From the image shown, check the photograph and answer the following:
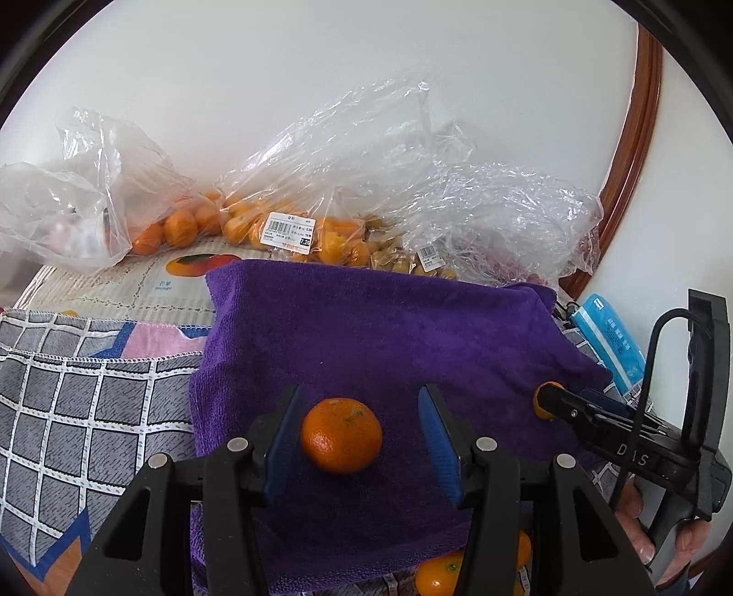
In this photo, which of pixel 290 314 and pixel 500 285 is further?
pixel 500 285

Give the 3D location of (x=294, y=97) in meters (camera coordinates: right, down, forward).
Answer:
(-0.083, -0.270, 0.258)

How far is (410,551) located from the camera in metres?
0.086

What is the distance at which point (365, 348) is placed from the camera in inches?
8.41

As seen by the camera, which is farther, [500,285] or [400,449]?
[500,285]

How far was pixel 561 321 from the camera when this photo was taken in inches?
13.71

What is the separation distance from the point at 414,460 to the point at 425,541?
6.3cm

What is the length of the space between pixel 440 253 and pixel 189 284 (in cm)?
25.5

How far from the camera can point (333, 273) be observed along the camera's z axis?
8.80 inches

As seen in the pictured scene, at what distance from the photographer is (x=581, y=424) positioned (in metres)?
0.124

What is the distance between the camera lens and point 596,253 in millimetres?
379

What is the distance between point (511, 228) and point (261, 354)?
11.63 inches

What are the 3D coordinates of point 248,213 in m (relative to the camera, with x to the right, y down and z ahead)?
(-0.121, -0.113, 0.270)

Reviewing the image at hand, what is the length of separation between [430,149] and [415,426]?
31.2 cm

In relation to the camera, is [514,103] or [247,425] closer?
[247,425]

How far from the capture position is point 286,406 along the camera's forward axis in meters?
0.096

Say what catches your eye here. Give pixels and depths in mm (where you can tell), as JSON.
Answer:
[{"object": "grey checked cloth", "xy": [69, 412]}, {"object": "mandarin", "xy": [341, 433], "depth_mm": 125}, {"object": "purple towel", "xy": [380, 330], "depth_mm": 233}, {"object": "white wall", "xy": [321, 68]}]

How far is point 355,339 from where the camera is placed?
0.711 ft
